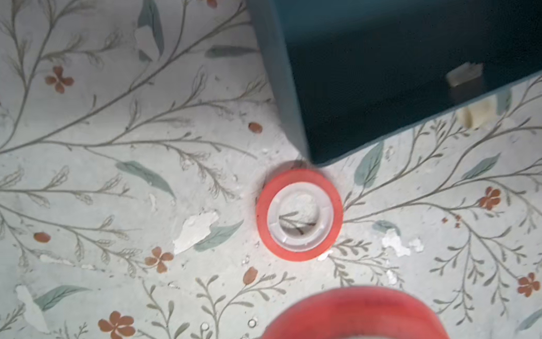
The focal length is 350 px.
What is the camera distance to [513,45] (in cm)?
19.9

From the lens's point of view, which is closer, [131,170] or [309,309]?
[309,309]

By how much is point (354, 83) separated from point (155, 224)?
133 millimetres

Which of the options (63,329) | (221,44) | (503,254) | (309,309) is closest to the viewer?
(309,309)

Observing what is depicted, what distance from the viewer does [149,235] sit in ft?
0.66

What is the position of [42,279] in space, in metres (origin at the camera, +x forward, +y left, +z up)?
(0.199, 0.125, -0.057)

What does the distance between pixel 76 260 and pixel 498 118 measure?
0.847 feet

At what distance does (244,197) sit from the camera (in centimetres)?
20.2

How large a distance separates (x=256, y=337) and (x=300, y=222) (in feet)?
0.25

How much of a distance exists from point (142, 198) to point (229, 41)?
0.301 feet

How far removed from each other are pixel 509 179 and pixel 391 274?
0.10m

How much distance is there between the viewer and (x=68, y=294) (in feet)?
0.66

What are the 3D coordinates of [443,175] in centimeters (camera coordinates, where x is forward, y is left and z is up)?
(21.1, -10.7, -0.4)

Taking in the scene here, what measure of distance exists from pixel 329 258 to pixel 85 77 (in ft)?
0.53

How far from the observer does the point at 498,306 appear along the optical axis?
0.23 metres

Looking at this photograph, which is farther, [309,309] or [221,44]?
[221,44]

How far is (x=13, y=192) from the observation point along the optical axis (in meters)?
0.19

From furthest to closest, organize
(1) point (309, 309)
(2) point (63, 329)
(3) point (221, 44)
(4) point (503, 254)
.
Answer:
1. (4) point (503, 254)
2. (2) point (63, 329)
3. (3) point (221, 44)
4. (1) point (309, 309)

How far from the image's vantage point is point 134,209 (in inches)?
7.75

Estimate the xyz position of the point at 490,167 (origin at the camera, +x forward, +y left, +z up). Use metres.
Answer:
(0.214, -0.139, 0.001)

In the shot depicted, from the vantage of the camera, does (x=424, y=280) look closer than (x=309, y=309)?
No

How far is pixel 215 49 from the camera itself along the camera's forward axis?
18.6 centimetres

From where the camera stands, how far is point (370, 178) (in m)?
0.21
